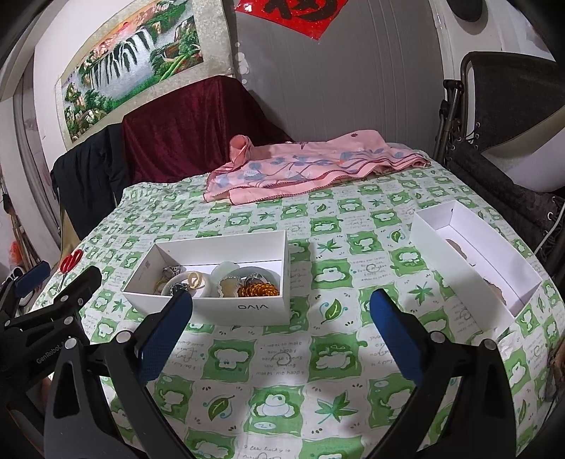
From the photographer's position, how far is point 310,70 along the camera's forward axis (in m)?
0.586

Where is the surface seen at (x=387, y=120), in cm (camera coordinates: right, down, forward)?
(38.5, -39.9, 64.4)

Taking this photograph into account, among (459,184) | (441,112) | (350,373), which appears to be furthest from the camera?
(441,112)

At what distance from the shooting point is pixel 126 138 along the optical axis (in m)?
0.563

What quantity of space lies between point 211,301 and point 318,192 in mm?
287

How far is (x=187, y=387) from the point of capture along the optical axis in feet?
0.472

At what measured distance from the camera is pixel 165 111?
1.691ft

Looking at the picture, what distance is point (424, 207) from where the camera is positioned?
0.992ft

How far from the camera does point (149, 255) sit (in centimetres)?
25.0

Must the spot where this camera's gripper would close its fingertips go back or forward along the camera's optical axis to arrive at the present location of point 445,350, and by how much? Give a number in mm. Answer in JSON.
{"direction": "back", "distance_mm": 81}

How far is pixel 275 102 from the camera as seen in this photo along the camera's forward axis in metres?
0.669

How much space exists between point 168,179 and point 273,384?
0.662 meters

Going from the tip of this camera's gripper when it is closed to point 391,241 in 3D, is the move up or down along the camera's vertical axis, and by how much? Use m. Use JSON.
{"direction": "up", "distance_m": 0.023}

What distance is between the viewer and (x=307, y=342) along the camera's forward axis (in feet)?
0.567

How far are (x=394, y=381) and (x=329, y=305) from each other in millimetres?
99

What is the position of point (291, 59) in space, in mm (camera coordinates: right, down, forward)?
(36, -586, 570)

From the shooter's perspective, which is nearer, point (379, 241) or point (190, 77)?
point (379, 241)

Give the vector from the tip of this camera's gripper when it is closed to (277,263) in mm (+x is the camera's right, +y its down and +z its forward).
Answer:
(-6, 3, 134)

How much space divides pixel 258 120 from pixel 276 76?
18.1 cm

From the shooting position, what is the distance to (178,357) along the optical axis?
170mm

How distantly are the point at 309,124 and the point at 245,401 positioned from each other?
778 mm

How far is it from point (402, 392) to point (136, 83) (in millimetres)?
1112

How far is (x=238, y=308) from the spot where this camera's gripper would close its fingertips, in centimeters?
7.1

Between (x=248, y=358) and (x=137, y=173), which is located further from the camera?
(x=137, y=173)

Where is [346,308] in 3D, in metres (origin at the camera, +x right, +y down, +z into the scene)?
(0.063, 0.074, 0.194)

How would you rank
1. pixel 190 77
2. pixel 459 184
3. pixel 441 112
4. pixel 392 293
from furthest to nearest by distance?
pixel 190 77, pixel 441 112, pixel 459 184, pixel 392 293
